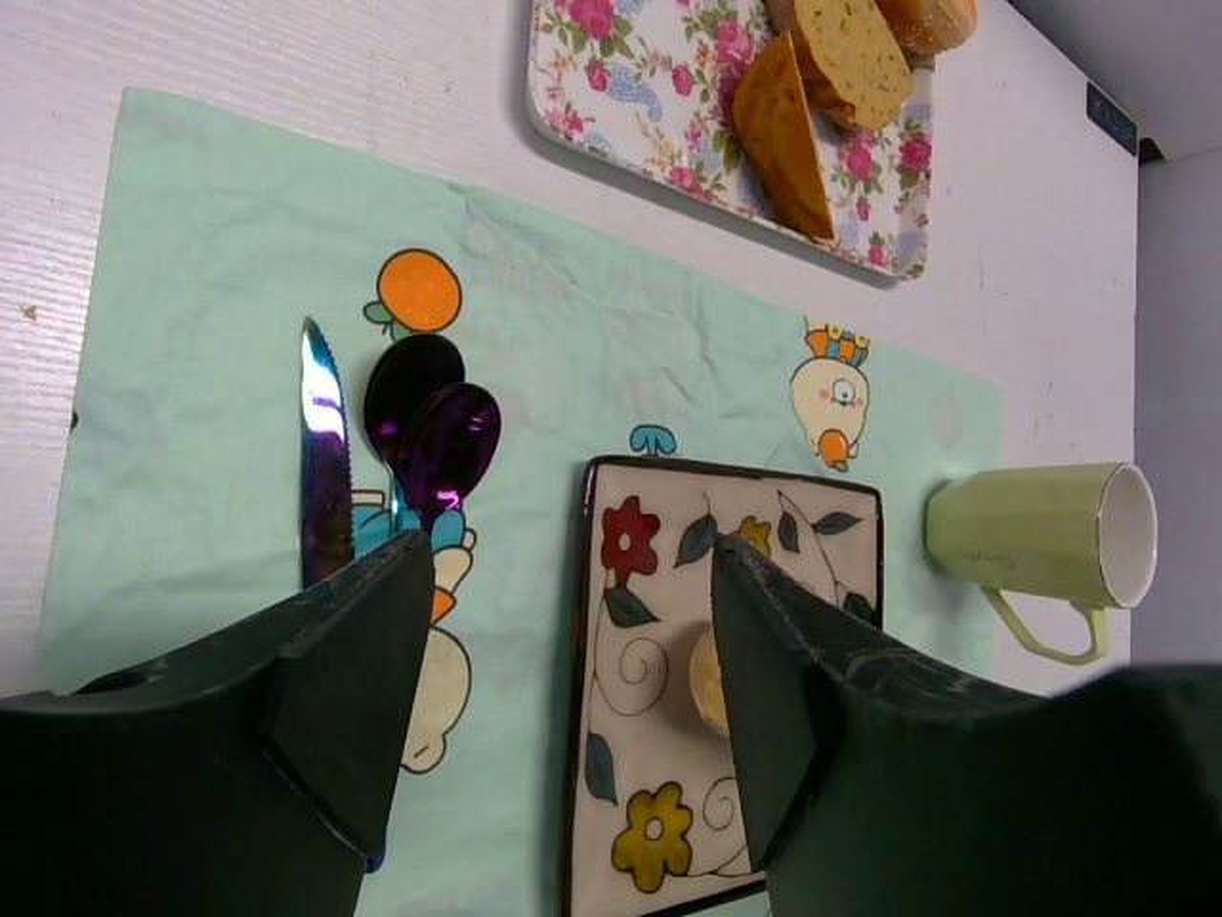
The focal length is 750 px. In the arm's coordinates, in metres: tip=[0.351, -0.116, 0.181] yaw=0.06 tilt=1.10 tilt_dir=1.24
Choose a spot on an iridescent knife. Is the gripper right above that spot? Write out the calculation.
Iridescent knife: at (329, 553)
Spot straight below the gripper: (326, 540)
Error right in the image: about 0.002 m
Error up in the image: about -0.005 m
Image right, in the arm's axes = (cos(yaw), sin(yaw)) = (cos(0.06), sin(0.06)) = (0.998, 0.060)
Image up, in the arm's axes = (-sin(yaw), cos(yaw)) = (-0.060, 0.998)
Move = error right * image right + error up * image up = 0.002 * (0.998, 0.060) + (-0.005) * (-0.060, 0.998) = (0.002, -0.005) m
Target = tip + move = (0.351, -0.116) + (0.002, -0.005) = (0.353, -0.121) m
Length of the move = sqrt(0.002^2 + (-0.005)^2) = 0.005 m
Lined up (within 0.02 m)? 0.005 < 0.02, so yes
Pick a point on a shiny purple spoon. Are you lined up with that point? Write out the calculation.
Shiny purple spoon: at (451, 438)
Spot straight below the gripper: (326, 540)
Error right in the image: about 0.038 m
Error up in the image: about 0.039 m
Image right, in the arm's axes = (cos(yaw), sin(yaw)) = (cos(0.06), sin(0.06)) = (0.998, 0.060)
Image up, in the arm's axes = (-sin(yaw), cos(yaw)) = (-0.060, 0.998)
Move = error right * image right + error up * image up = 0.038 * (0.998, 0.060) + 0.039 * (-0.060, 0.998) = (0.036, 0.041) m
Target = tip + move = (0.351, -0.116) + (0.036, 0.041) = (0.387, -0.075) m
Length of the move = sqrt(0.036^2 + 0.041^2) = 0.055 m
Lined up (within 0.02 m)? 0.055 >= 0.02, so no
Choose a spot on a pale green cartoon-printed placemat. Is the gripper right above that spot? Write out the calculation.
Pale green cartoon-printed placemat: at (243, 228)
Spot straight below the gripper: (326, 540)
Error right in the image: about -0.034 m
Error up in the image: about 0.112 m
Image right, in the arm's axes = (cos(yaw), sin(yaw)) = (cos(0.06), sin(0.06)) = (0.998, 0.060)
Image up, in the arm's axes = (-sin(yaw), cos(yaw)) = (-0.060, 0.998)
Move = error right * image right + error up * image up = -0.034 * (0.998, 0.060) + 0.112 * (-0.060, 0.998) = (-0.041, 0.110) m
Target = tip + move = (0.351, -0.116) + (-0.041, 0.110) = (0.310, -0.006) m
Length of the move = sqrt((-0.041)^2 + 0.110^2) = 0.117 m
Lined up (within 0.02 m)? 0.117 >= 0.02, so no
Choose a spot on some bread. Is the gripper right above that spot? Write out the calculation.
Bread: at (850, 58)
Spot straight below the gripper: (326, 540)
Error right in the image: about 0.270 m
Error up in the image: about 0.271 m
Image right, in the arm's axes = (cos(yaw), sin(yaw)) = (cos(0.06), sin(0.06)) = (0.998, 0.060)
Image up, in the arm's axes = (-sin(yaw), cos(yaw)) = (-0.060, 0.998)
Move = error right * image right + error up * image up = 0.270 * (0.998, 0.060) + 0.271 * (-0.060, 0.998) = (0.253, 0.287) m
Target = tip + move = (0.351, -0.116) + (0.253, 0.287) = (0.604, 0.171) m
Length of the move = sqrt(0.253^2 + 0.287^2) = 0.383 m
Lined up (within 0.02 m)? 0.383 >= 0.02, so no
